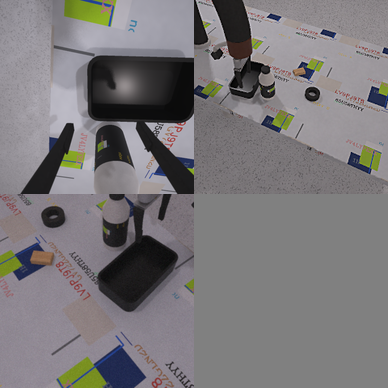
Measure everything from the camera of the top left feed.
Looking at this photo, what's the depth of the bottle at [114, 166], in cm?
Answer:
Roughly 12.2 centimeters.
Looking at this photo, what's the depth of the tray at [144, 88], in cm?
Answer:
Roughly 18.0 centimeters.
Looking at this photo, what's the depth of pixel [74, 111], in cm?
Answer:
Roughly 20.3 centimeters.
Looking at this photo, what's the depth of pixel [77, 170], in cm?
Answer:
Roughly 26.9 centimeters.
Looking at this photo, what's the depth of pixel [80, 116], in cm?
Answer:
Roughly 20.8 centimeters.
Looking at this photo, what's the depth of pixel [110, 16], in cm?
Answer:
Roughly 14.5 centimeters.
